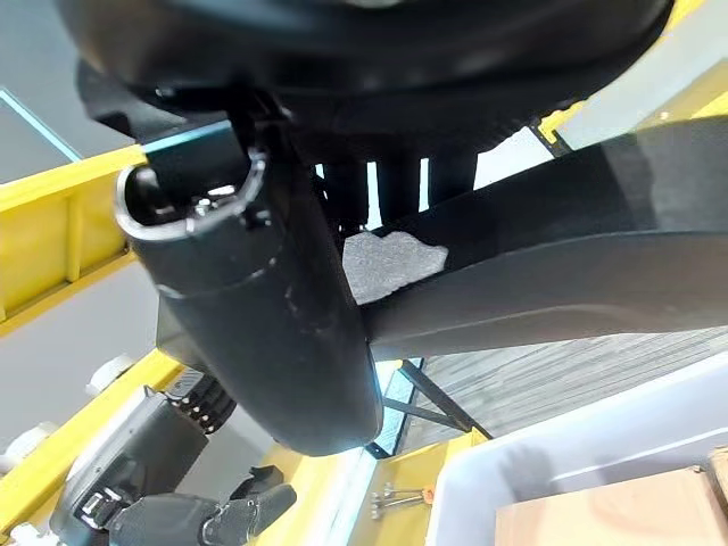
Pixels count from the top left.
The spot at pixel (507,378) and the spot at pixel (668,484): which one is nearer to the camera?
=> spot at pixel (668,484)
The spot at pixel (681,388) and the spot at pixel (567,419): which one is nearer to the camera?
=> spot at pixel (681,388)
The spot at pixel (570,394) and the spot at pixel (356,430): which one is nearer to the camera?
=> spot at pixel (356,430)
